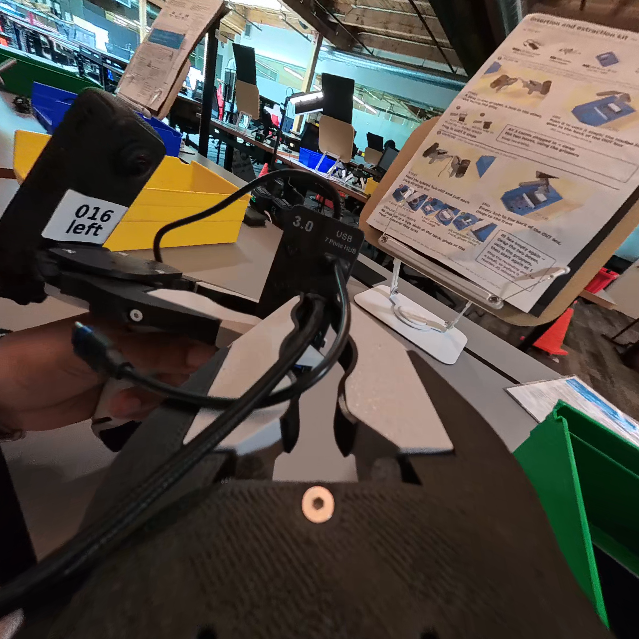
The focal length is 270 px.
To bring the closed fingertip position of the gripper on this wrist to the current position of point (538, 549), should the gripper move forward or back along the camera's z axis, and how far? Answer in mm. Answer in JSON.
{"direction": "back", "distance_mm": 105}

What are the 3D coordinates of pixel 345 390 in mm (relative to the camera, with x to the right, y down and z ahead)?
(8, 21, 79)

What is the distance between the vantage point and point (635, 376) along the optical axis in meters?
2.899

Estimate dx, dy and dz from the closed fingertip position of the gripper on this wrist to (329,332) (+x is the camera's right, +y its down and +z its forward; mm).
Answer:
(17, 35, 282)

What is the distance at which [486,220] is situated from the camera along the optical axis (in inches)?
15.49

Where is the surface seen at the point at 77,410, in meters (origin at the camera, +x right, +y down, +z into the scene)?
(-0.146, 0.055, 0.162)

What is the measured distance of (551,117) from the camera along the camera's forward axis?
38.9cm

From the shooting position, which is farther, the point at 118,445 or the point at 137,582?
the point at 118,445

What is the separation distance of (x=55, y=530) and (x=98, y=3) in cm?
752.7

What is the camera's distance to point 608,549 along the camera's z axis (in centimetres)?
28.1

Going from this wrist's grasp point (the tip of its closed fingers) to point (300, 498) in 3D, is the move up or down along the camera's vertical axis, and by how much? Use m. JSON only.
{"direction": "down", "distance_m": 0.048}

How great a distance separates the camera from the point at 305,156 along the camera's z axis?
7.281 feet

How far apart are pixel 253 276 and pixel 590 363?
12.241 ft

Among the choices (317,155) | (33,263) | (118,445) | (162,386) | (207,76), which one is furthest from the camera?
(317,155)

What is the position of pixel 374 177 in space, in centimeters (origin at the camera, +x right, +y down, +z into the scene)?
(71.8, -183.6, 347.6)

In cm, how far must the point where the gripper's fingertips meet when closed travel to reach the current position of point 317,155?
239.2

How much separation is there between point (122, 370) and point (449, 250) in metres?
0.428

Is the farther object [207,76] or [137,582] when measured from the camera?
[207,76]

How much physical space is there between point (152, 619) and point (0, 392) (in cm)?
17.2

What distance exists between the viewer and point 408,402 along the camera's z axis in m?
0.075

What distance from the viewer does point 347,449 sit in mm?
79

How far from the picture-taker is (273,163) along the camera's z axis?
2.246 metres

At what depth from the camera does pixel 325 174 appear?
6.957ft

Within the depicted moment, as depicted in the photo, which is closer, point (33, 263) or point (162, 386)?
point (162, 386)

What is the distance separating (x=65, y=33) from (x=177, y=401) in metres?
7.096

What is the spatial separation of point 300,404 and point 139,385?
232 millimetres

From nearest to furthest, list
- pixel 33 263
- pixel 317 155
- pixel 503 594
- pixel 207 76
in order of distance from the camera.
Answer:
pixel 503 594 → pixel 33 263 → pixel 207 76 → pixel 317 155
